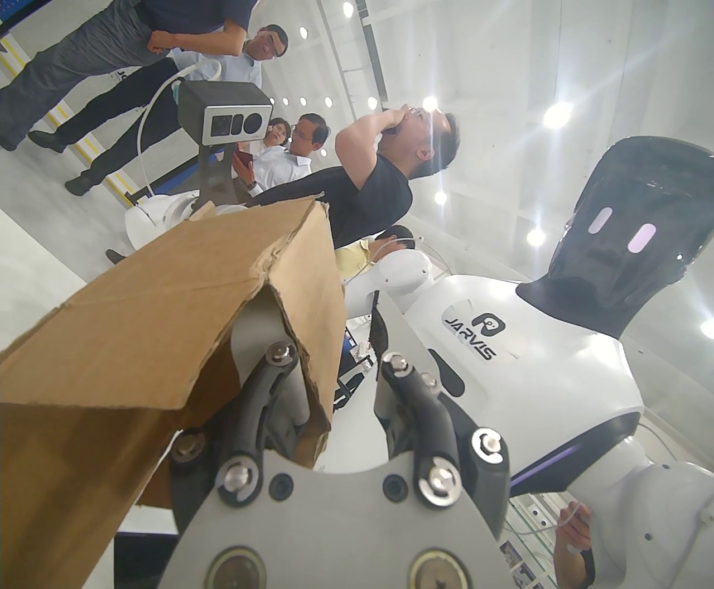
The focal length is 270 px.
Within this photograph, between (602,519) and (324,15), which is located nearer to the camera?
(602,519)

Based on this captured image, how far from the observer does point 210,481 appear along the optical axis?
0.063m

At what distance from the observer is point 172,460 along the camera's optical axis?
67 millimetres

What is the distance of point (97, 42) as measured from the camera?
3.299 feet

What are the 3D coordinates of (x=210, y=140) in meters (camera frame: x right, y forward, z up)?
(-0.098, 0.194, 0.119)

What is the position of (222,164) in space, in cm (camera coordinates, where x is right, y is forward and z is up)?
(-10.8, 23.7, 12.2)

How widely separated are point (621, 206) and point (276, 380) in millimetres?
447

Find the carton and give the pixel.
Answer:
(168,312)

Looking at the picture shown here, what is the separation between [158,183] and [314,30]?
159.75 inches

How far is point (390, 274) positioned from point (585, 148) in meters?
4.180

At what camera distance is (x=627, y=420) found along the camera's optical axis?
0.254 metres

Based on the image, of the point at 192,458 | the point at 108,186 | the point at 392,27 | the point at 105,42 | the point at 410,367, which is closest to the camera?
the point at 192,458

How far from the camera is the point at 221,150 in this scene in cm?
22.2

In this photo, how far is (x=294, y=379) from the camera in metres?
0.089

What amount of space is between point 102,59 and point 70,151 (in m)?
1.380

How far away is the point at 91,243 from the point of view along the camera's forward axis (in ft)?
5.259

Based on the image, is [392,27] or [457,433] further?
[392,27]

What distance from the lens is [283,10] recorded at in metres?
4.138
